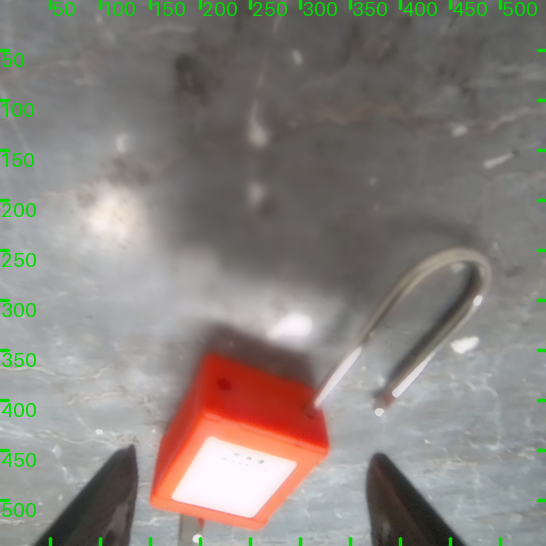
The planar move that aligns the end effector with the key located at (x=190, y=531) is 0.02 m to the left and 0.06 m down.
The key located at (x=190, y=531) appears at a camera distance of 0.14 m.
